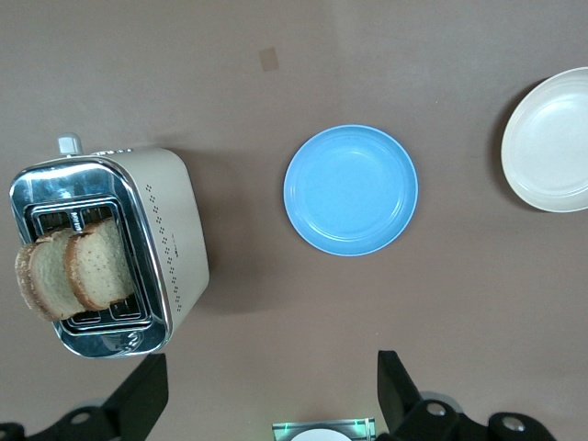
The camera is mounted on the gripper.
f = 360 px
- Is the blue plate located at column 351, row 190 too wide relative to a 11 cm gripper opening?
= Yes
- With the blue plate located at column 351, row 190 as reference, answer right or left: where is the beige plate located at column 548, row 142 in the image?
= right
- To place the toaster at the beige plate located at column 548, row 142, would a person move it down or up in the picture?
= up
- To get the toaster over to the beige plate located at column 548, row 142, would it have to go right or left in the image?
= right
